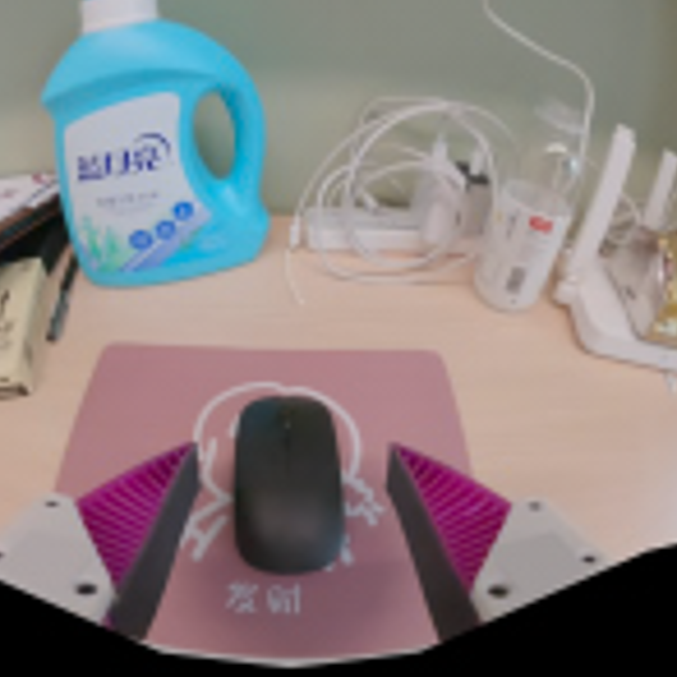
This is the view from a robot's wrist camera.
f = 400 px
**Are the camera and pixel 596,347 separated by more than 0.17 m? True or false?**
true

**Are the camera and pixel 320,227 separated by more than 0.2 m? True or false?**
true

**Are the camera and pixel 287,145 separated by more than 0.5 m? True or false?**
false

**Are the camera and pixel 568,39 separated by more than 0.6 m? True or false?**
false

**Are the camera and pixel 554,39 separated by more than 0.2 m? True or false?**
true

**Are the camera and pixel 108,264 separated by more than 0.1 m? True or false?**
true

